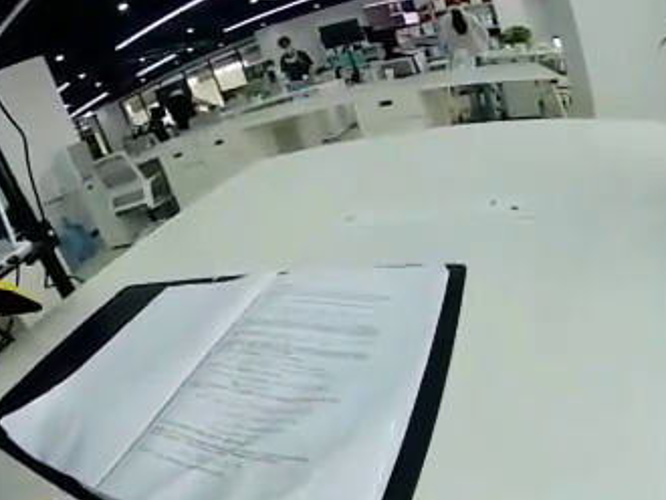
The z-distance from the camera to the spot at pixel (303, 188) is 81 cm.
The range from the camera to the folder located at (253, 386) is 30 cm.
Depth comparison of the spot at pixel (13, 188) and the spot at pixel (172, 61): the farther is the spot at pixel (172, 61).
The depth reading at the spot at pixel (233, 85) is 559 cm.
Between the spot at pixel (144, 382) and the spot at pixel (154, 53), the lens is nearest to the spot at pixel (144, 382).
